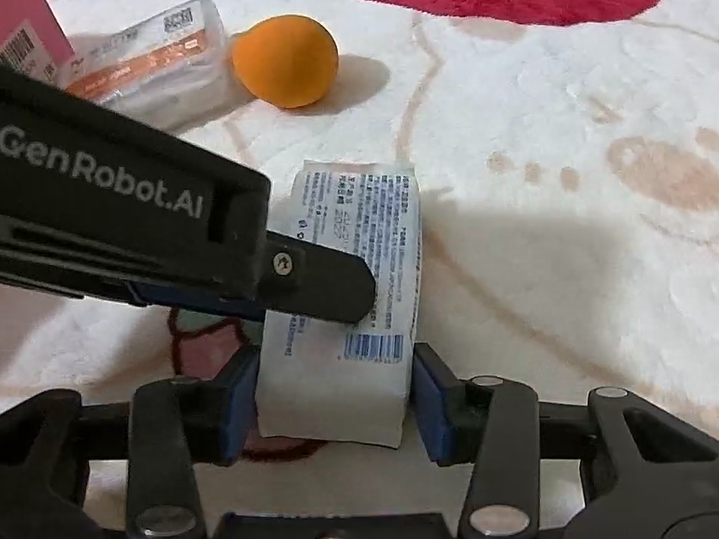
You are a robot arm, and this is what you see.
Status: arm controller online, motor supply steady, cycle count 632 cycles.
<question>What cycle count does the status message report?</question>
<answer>632 cycles</answer>
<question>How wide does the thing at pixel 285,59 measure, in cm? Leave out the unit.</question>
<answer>4.5</answer>
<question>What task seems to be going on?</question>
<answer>Gripping a small packet to pick up or place it</answer>
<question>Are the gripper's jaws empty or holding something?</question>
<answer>Holding something</answer>
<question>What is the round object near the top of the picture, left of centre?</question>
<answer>An orange fruit, or something that looks like one</answer>
